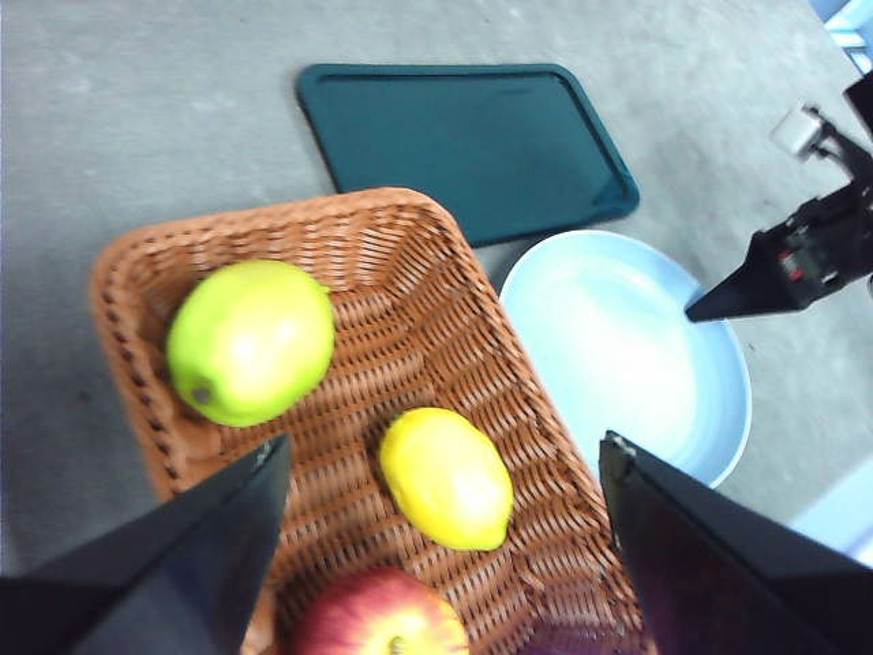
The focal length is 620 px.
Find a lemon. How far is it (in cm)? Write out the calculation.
Pixel: (446, 476)
Endpoints: (413, 410), (483, 550)
Size in the image = √((483 − 413)² + (550 − 410)²) = 157 px
Actual size ≈ 7.7 cm
Depth = focal length × actual size ÷ size in the image = 620 × 7.7 ÷ 157 = 30.4 cm
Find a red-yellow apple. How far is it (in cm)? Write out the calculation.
Pixel: (382, 614)
Endpoints: (307, 610), (453, 610)
Size in the image = 453 − 307 = 146 px
Actual size ≈ 6.7 cm
Depth = focal length × actual size ÷ size in the image = 620 × 6.7 ÷ 146 = 28.5 cm
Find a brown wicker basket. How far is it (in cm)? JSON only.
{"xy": [408, 258], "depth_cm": 38.6}
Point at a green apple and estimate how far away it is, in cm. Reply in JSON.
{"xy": [250, 340], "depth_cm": 27.4}
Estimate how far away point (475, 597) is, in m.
0.340
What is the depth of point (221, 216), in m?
0.313
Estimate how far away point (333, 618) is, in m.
0.266
